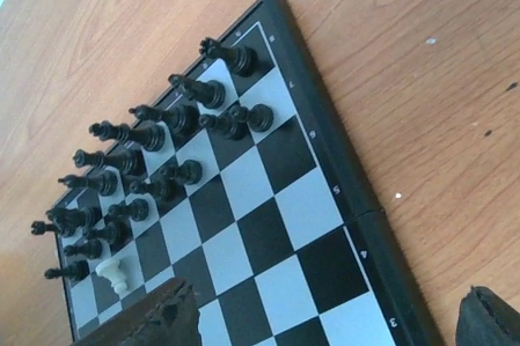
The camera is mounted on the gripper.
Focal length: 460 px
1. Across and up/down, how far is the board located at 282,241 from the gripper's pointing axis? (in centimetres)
left: 2.6 centimetres and down: 7.8 centimetres
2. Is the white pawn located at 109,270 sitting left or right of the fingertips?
left
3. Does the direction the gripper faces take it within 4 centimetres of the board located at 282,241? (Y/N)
N
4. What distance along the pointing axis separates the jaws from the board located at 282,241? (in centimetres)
11.6 centimetres
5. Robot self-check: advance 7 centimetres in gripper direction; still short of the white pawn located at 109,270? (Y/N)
Y
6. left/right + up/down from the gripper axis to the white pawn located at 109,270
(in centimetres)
left: 15.0 centimetres and down: 14.1 centimetres
